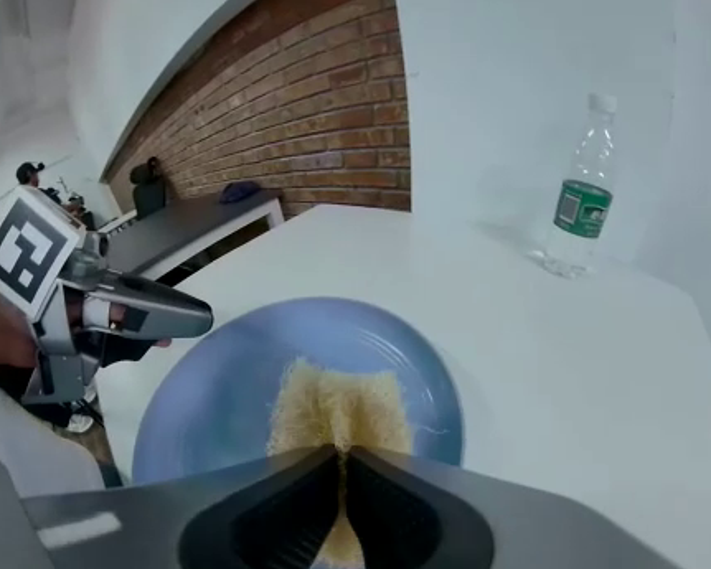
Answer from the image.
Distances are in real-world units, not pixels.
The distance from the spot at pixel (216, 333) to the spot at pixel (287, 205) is 88.3 centimeters.
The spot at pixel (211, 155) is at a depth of 111.5 centimeters.
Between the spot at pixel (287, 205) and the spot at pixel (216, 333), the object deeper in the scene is the spot at pixel (287, 205).
